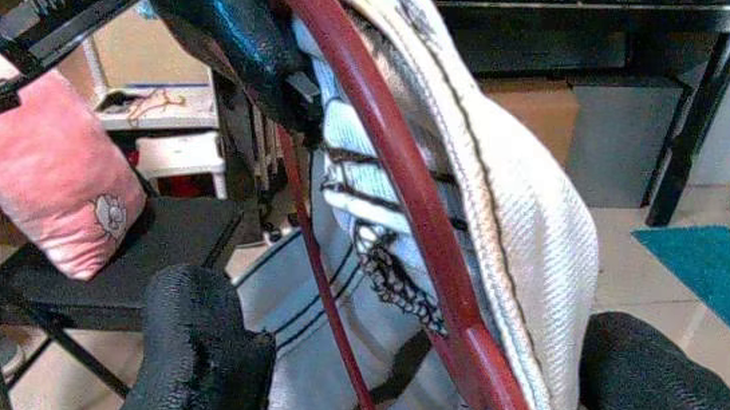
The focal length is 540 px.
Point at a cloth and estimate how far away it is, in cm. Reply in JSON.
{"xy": [42, 158], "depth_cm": 84.1}
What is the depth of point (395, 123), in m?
0.066
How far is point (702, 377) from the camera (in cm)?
7.4
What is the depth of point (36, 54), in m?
0.146
